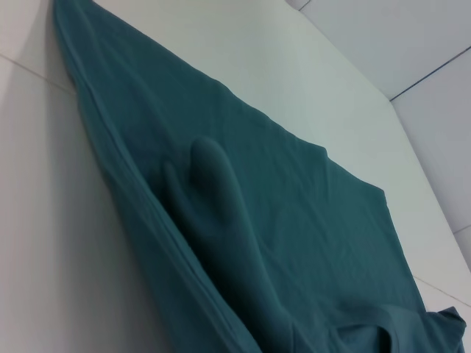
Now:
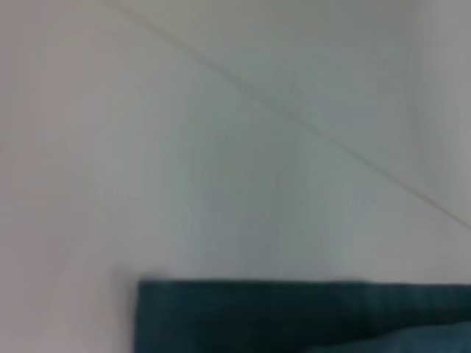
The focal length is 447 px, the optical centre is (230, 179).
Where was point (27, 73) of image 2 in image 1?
out of view
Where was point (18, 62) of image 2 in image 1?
out of view
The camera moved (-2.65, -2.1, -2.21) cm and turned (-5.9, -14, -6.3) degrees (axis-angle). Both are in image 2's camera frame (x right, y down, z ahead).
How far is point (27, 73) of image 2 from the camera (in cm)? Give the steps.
In image 1: out of view, so can't triangulate
Depth by eye ≈ 24.1 cm
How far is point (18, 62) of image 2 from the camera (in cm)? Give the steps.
In image 1: out of view, so can't triangulate
Depth by eye ≈ 24.0 cm
